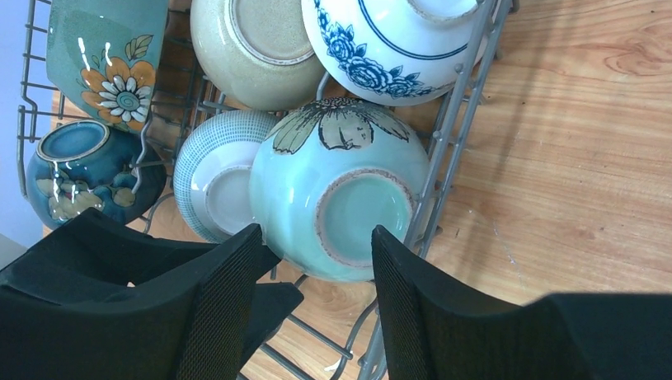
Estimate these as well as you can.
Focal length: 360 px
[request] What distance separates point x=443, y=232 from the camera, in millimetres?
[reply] 246 millimetres
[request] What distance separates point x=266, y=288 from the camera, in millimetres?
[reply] 175 millimetres
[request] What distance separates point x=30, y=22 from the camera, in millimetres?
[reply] 348 millimetres
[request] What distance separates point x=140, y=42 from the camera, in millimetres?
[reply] 266 millimetres
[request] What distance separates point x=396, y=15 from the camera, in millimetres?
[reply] 164 millimetres
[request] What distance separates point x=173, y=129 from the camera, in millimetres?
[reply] 383 millimetres
